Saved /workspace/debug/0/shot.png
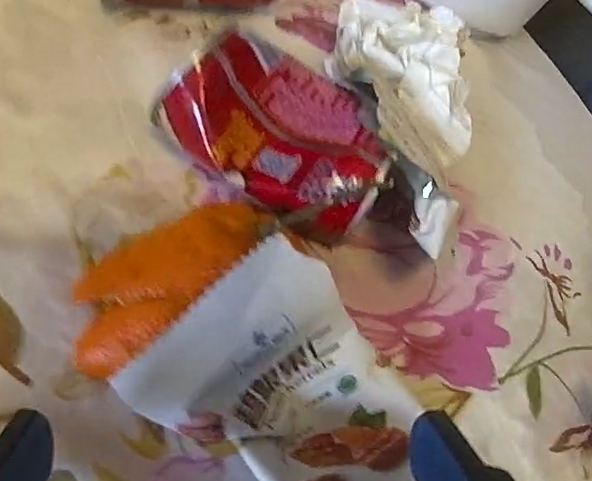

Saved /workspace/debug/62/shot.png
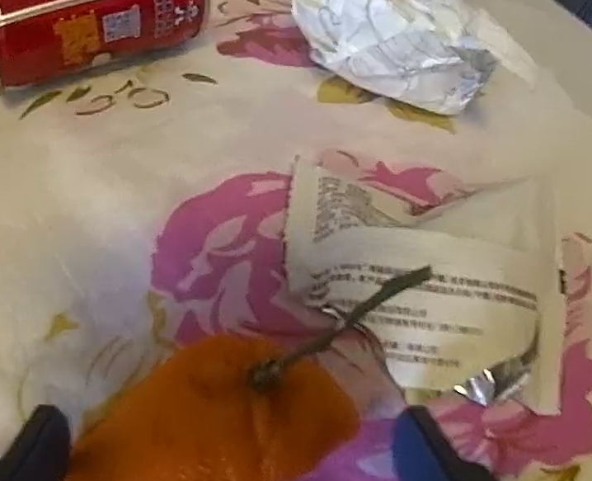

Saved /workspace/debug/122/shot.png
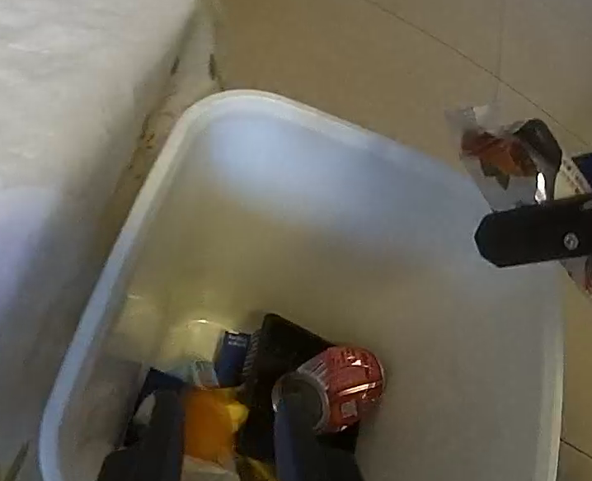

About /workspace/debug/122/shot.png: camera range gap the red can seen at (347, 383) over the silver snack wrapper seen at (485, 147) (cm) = 22
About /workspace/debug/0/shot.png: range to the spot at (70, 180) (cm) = 17
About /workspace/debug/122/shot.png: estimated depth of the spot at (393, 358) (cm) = 39
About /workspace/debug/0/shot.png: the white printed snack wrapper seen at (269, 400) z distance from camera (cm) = 15
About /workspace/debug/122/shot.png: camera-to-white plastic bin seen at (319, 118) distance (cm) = 26
